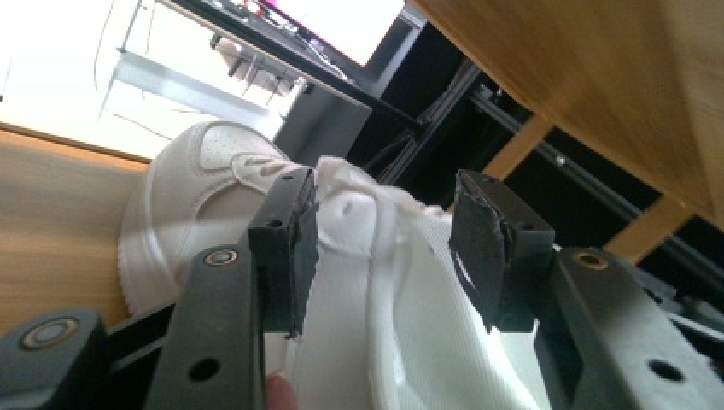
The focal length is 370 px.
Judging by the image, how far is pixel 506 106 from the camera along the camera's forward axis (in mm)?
1333

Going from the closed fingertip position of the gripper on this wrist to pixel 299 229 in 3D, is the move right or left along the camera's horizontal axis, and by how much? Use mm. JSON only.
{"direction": "left", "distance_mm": 19}

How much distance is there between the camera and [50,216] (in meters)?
0.17

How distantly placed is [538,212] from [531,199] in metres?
0.05

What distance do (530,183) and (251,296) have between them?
1.29 meters

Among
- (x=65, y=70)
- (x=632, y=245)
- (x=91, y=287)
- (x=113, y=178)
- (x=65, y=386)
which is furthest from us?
(x=65, y=70)

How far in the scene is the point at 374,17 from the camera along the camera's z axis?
158.3 cm

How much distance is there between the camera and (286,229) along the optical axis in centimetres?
7.5

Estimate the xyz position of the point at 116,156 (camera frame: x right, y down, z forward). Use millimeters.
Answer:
(-150, -30, 225)

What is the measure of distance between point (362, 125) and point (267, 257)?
174.5cm

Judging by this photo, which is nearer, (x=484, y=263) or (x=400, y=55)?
(x=484, y=263)

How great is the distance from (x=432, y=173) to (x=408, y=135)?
0.617ft

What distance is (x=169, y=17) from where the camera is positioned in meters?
1.69

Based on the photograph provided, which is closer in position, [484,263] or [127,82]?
[484,263]

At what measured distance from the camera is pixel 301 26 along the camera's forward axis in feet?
5.26

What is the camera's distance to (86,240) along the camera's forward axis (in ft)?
0.56

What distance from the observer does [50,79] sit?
1.63 m

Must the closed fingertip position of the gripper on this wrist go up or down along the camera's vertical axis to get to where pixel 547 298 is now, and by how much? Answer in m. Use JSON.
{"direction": "down", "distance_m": 0.023}

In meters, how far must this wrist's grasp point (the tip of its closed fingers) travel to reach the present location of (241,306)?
0.06

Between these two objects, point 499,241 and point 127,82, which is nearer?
point 499,241

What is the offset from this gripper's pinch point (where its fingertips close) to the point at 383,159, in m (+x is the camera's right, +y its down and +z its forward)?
(0.092, -0.203, 1.585)

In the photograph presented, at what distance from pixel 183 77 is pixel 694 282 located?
1.91 meters

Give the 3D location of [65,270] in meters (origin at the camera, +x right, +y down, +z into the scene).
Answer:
(-0.124, 0.027, 0.153)

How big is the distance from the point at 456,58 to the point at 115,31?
1313mm

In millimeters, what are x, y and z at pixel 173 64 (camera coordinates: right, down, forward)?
(-834, -624, 1627)

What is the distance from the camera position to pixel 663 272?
0.96 meters

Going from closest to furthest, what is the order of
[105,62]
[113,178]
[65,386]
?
[65,386] < [113,178] < [105,62]
